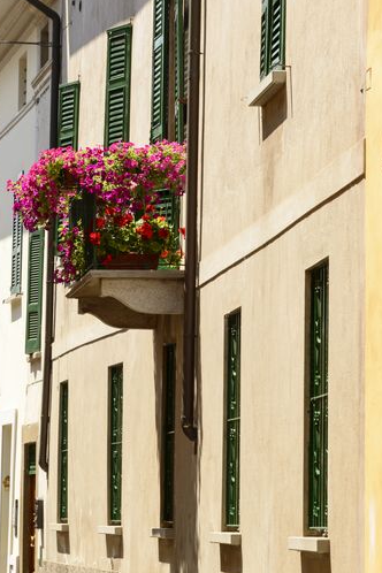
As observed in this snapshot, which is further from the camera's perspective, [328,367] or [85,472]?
[85,472]

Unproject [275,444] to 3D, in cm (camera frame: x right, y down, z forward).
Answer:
(57, 106, 1244)

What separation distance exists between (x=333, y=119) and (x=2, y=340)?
49.8 feet

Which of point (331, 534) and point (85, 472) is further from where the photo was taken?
point (85, 472)

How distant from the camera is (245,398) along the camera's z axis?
43.9ft

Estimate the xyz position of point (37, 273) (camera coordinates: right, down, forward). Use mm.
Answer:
(-1955, -169, 23620)

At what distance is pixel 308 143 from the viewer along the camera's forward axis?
1200cm

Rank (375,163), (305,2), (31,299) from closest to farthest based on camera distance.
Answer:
(375,163) < (305,2) < (31,299)

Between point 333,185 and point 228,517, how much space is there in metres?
3.73

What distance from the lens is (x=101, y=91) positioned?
65.9ft

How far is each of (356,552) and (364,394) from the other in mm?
898

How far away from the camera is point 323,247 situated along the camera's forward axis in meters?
11.4

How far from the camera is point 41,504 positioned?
22461 millimetres

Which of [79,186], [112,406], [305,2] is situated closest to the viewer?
[305,2]

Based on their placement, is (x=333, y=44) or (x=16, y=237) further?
(x=16, y=237)

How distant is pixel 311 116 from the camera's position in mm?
11936

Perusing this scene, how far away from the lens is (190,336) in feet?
50.2

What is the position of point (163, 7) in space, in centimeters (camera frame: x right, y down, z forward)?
(-25, -258, 1724)

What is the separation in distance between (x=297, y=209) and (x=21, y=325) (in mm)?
13034

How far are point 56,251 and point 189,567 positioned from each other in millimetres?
3256

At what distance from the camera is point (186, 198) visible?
15687mm

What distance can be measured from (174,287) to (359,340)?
5419 mm

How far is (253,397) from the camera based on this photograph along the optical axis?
43.1 ft
